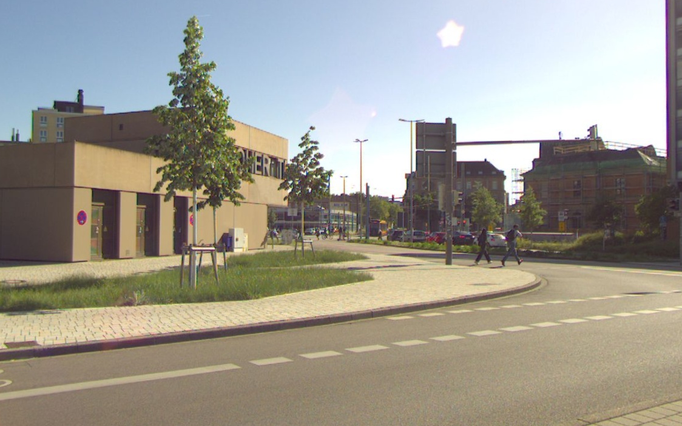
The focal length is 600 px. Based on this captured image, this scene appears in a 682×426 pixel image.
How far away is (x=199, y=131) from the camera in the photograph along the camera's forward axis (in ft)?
43.5

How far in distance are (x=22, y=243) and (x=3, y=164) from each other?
3270 mm

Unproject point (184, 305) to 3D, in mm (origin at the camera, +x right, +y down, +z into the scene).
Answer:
(-2759, 1571, 10257)

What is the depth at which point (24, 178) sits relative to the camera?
22.7 meters

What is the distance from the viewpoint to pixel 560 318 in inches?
378

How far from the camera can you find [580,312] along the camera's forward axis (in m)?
10.5

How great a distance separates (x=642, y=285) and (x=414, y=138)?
13.0 m

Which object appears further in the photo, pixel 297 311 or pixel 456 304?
pixel 456 304

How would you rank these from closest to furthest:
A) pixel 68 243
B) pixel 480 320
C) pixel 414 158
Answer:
pixel 480 320 → pixel 68 243 → pixel 414 158

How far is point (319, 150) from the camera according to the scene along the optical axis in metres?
26.9

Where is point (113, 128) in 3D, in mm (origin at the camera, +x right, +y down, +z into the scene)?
(-12799, -4568, 32218)

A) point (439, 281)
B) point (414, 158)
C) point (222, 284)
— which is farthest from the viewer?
point (414, 158)

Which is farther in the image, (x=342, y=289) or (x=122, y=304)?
(x=342, y=289)

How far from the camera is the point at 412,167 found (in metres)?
27.1

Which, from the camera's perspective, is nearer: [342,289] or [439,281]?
[342,289]

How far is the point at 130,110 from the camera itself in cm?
3188

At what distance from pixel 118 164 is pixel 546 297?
728 inches

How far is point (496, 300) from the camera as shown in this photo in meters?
12.1

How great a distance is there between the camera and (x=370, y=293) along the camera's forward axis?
1231cm

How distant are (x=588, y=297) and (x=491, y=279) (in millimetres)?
3542

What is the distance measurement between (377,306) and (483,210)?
70671mm

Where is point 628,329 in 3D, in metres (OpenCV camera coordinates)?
(3.87, 1.52, 8.75)

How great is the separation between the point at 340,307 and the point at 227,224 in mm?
24705
